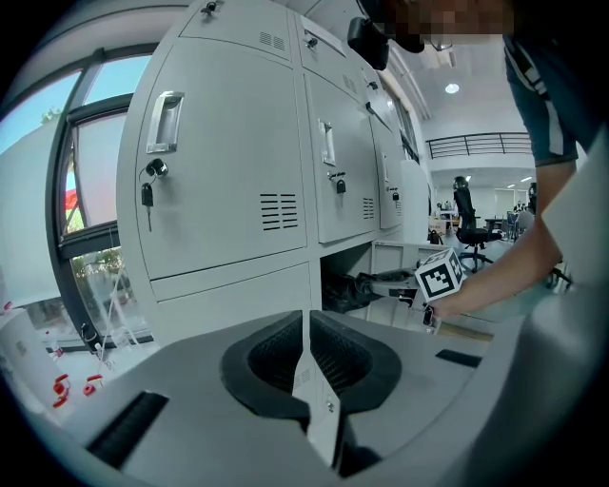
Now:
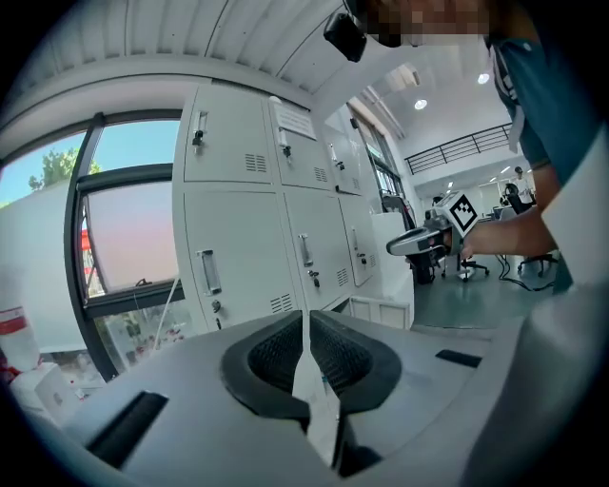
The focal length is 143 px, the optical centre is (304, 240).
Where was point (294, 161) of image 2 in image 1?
[319, 57]
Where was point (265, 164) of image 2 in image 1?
[283, 44]
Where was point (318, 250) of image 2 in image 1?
[343, 154]
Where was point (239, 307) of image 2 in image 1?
[198, 186]
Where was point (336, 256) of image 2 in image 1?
[364, 176]
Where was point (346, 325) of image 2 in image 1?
on the gripper
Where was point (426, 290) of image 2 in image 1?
hidden
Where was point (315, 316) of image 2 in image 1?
on the gripper
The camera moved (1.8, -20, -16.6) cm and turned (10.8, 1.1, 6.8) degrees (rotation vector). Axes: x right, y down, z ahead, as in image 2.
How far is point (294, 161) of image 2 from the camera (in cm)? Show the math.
Match in image 1: (319, 57)
Lens distortion: too large to triangulate
Depth by eye ≈ 52.1 cm
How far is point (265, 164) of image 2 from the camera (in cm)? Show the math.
Match in image 1: (283, 44)
Lens distortion: too large to triangulate
Depth by eye ≈ 43.9 cm
